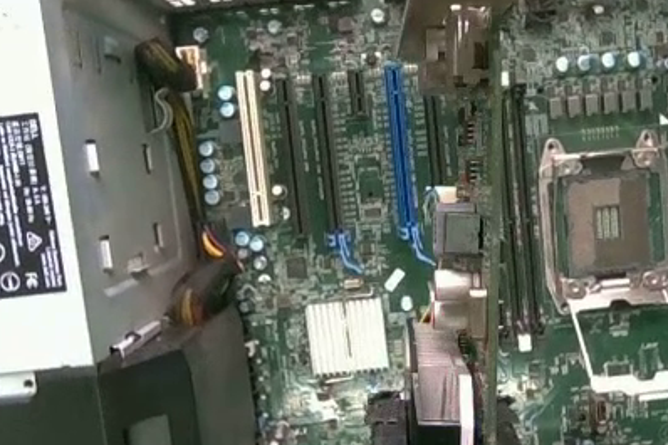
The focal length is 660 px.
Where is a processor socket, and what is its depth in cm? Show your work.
Location: (603, 200)
Endpoints: (601, 151), (612, 302)
Span in pixels = sqrt((612 - 601)^2 + (302 - 151)^2) = 151 px
Real span ≈ 8.7 cm
Distance = focal length * real span / span in pixels = 660 * 8.7 / 151 = 38.0 cm
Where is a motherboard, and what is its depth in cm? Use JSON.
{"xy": [346, 172], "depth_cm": 38.0}
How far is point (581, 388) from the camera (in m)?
0.40
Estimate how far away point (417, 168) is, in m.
0.38
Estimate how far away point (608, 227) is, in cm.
38.6
